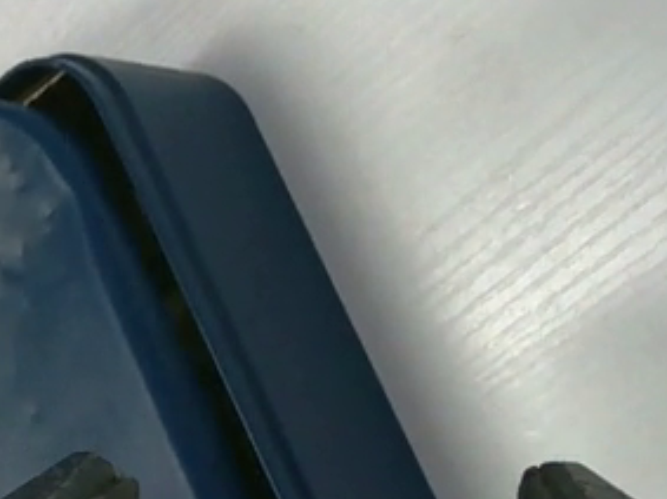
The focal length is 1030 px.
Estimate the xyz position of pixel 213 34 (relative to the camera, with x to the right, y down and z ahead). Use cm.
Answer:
(-3.3, -5.8, 28.7)

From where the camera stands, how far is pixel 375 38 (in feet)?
0.866

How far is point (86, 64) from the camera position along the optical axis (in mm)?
233

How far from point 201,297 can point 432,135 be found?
2.97 inches

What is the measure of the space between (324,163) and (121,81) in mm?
61

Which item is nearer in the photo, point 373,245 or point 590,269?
point 590,269

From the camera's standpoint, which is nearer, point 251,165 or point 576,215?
point 576,215

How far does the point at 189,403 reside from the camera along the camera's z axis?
212 millimetres

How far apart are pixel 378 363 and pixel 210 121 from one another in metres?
0.075

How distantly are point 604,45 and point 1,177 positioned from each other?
13.7 centimetres

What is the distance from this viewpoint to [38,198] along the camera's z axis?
220mm

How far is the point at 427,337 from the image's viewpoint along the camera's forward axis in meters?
0.261

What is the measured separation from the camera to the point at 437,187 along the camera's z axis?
0.258 meters

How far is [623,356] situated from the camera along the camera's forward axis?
0.238 metres

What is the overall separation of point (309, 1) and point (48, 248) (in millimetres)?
100

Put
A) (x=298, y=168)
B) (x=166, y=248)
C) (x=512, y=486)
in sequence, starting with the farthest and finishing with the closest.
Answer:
1. (x=298, y=168)
2. (x=512, y=486)
3. (x=166, y=248)

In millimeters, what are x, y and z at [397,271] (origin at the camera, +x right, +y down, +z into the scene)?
(16, 6, 264)

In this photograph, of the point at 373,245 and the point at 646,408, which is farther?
the point at 373,245

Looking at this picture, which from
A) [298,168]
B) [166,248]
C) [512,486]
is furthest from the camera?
[298,168]

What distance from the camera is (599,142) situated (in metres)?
0.238

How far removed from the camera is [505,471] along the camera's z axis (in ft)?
0.829

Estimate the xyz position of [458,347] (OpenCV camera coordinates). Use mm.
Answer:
(31, 25, 257)

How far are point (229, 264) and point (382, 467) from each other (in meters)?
0.062
